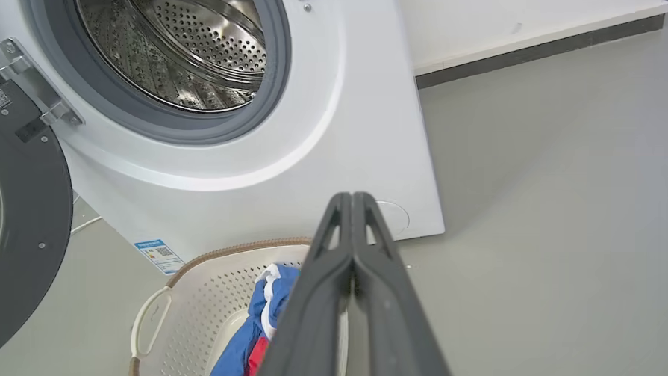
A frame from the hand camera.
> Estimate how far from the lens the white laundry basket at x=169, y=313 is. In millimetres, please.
Its depth is about 603 mm.
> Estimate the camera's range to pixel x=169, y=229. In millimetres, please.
It's about 707 mm away.
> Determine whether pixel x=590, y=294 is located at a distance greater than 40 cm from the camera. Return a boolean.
True
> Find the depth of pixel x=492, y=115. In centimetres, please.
It's 90.4 cm away.
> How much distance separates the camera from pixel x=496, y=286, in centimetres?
Pixel x=496, y=286 sits about 59.1 cm away.
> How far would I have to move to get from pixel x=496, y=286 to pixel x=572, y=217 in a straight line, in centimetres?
It's about 19.5 cm.
